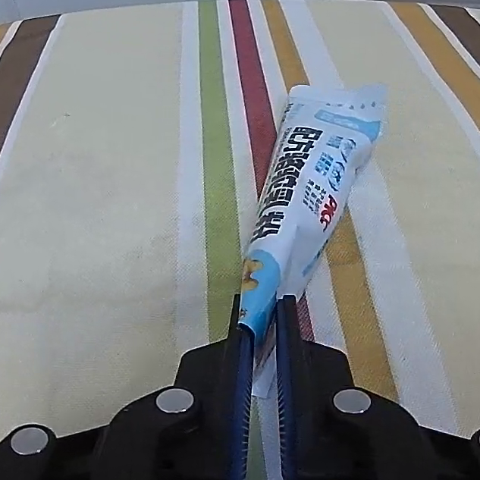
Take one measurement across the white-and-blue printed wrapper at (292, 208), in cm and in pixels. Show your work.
Real size ≈ 2.4 cm
Edge pixels: (260, 199), (338, 221)
Apparent size = √((338 − 260)² + (221 − 199)²) = 81 px
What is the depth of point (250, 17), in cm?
27.3
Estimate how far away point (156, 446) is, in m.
0.064
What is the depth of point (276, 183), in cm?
14.3
